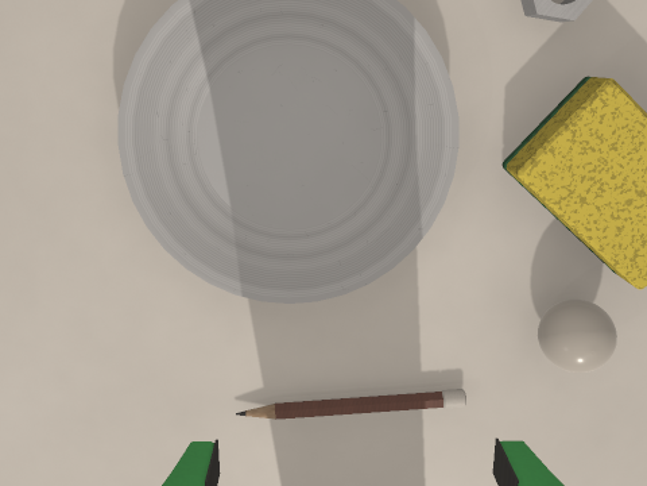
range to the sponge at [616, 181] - 12 inches.
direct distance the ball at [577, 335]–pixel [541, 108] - 5 inches.
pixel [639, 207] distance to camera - 13 inches.
